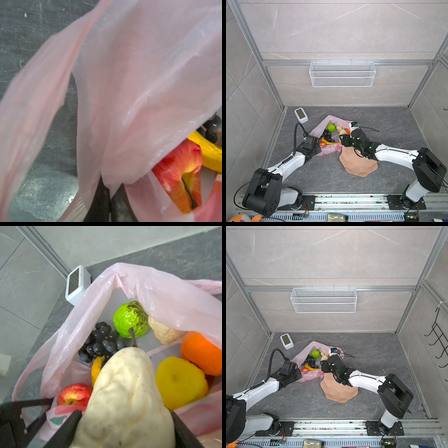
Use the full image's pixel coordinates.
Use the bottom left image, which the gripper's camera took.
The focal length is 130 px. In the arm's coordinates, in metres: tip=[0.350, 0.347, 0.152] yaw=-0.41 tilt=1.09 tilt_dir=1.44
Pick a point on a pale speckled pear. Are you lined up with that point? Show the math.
Pale speckled pear: at (123, 386)
Where the gripper would land if lowered vertically: (123, 416)
Error right in the picture ~ 0.013 m
Error up in the picture ~ 0.012 m
Picture right, in the arm's axes = (cos(yaw), sin(yaw)) = (cos(-0.41), sin(-0.41)) = (0.917, -0.399)
Picture up, in the arm's axes = (-sin(yaw), cos(yaw)) = (0.399, 0.917)
Move = error right * picture right + error up * picture up = 0.013 * (0.917, -0.399) + 0.012 * (0.399, 0.917) = (0.017, 0.006) m
Target = tip + move = (0.350, 0.347) + (0.017, 0.006) = (0.367, 0.353) m
Length of the move = sqrt(0.017**2 + 0.006**2) = 0.018 m
Lined up (within 0.02 m)? 0.018 < 0.02, so yes
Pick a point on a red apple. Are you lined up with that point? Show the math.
Red apple: at (74, 393)
Where the gripper would land if lowered vertically: (123, 416)
Error right in the picture ~ -0.129 m
Error up in the picture ~ 0.039 m
Picture right, in the arm's axes = (cos(yaw), sin(yaw)) = (cos(-0.41), sin(-0.41)) = (0.917, -0.399)
Picture up, in the arm's axes = (-sin(yaw), cos(yaw)) = (0.399, 0.917)
Move = error right * picture right + error up * picture up = -0.129 * (0.917, -0.399) + 0.039 * (0.399, 0.917) = (-0.103, 0.087) m
Target = tip + move = (0.350, 0.347) + (-0.103, 0.087) = (0.247, 0.434) m
Length of the move = sqrt((-0.103)**2 + 0.087**2) = 0.135 m
Lined up (within 0.02 m)? 0.135 >= 0.02, so no
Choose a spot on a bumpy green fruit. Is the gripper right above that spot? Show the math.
Bumpy green fruit: at (130, 319)
Where the gripper would land if lowered vertically: (123, 416)
Error right in the picture ~ -0.024 m, ignoring height (the point only appears right of the landing spot because of the viewpoint)
Error up in the picture ~ 0.145 m
Picture right, in the arm's axes = (cos(yaw), sin(yaw)) = (cos(-0.41), sin(-0.41)) = (0.917, -0.399)
Picture up, in the arm's axes = (-sin(yaw), cos(yaw)) = (0.399, 0.917)
Move = error right * picture right + error up * picture up = -0.024 * (0.917, -0.399) + 0.145 * (0.399, 0.917) = (0.036, 0.143) m
Target = tip + move = (0.350, 0.347) + (0.036, 0.143) = (0.386, 0.490) m
Length of the move = sqrt(0.036**2 + 0.143**2) = 0.147 m
Lined up (within 0.02 m)? 0.147 >= 0.02, so no
